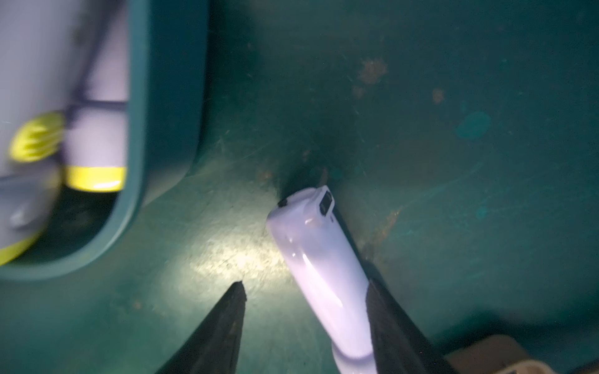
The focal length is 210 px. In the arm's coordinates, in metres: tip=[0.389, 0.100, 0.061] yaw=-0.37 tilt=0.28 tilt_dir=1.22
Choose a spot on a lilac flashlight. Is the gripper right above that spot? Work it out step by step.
Lilac flashlight: at (320, 259)
Going straight down, the gripper lands at: (307, 277)
Error right in the image ~ 0.007 m
Error up in the image ~ 0.010 m
Image right, in the arm's axes = (cos(yaw), sin(yaw)) = (cos(-0.37), sin(-0.37)) = (0.932, -0.362)
Image up, in the arm's axes = (-sin(yaw), cos(yaw)) = (0.362, 0.932)
Move = error right * image right + error up * image up = 0.007 * (0.932, -0.362) + 0.010 * (0.362, 0.932) = (0.010, 0.007) m
Target = tip + move = (0.389, 0.100) + (0.010, 0.007) = (0.399, 0.107) m
Distance to move = sqrt(0.010**2 + 0.007**2) = 0.012 m
Lined up (within 0.02 m)? 0.012 < 0.02, so yes
